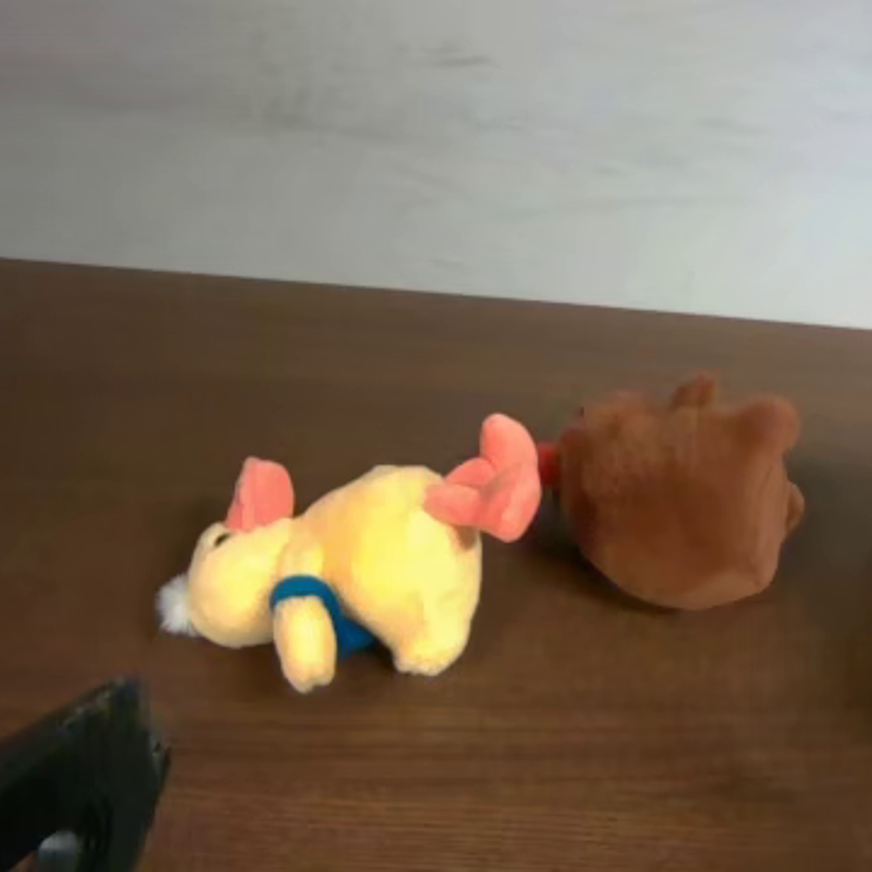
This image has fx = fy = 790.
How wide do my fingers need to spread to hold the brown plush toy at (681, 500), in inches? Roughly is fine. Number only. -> 4
